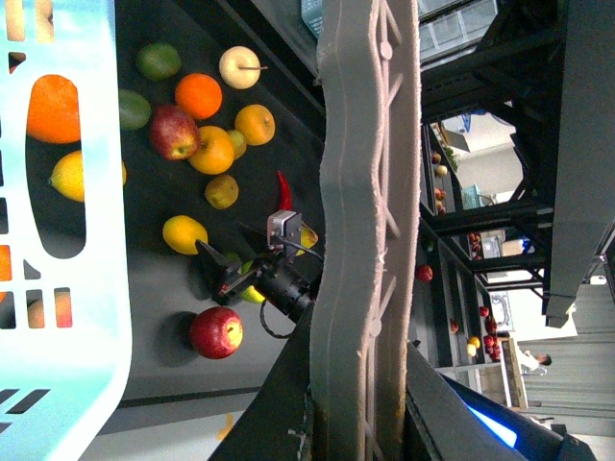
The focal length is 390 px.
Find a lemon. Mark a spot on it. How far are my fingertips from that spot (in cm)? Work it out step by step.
Where the fingertips would meet: at (340, 315), depth ≈ 10.2 cm
Lemon: at (184, 233), depth ≈ 57.9 cm
Ahead = object depth - fingertip depth = 57.9 - 10.2 = 47.7 cm
Right of the fingertips ≈ -19.4 cm
Down from the fingertips ≈ -2.3 cm
Distance = √(ahead² + right² + down²) = √(47.7² + (-19.4)² + (-2.3)²) = 51.5 cm
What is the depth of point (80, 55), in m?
0.216
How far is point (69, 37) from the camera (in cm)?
21.8
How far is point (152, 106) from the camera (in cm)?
61.3
